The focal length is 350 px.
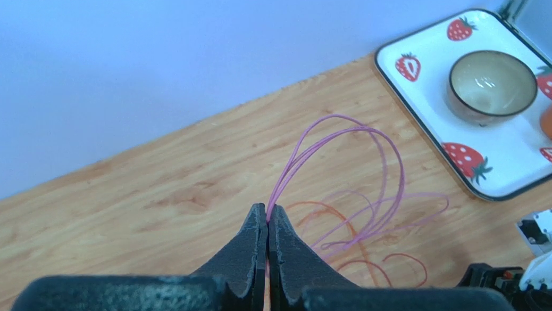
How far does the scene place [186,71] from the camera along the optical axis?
0.556 meters

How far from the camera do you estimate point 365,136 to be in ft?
2.014

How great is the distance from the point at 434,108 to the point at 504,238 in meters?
0.242

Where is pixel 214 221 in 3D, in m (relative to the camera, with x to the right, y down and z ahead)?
(-0.103, 0.111, 0.569)

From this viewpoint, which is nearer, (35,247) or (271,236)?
(271,236)

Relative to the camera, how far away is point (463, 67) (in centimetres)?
58.2

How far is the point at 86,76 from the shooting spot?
491 mm

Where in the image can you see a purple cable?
(339, 133)

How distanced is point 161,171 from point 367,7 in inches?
18.08

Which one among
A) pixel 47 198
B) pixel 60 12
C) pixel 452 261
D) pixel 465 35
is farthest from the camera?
pixel 465 35

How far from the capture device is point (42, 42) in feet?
1.407

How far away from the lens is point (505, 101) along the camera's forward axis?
56.8 centimetres

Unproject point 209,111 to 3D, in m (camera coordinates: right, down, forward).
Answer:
(-0.127, -0.083, 0.655)

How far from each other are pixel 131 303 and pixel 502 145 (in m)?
0.667

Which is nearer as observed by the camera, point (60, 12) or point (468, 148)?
point (60, 12)

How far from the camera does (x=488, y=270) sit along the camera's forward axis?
0.331 meters

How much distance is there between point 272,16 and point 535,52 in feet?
1.621

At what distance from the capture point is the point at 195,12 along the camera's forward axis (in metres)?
0.478
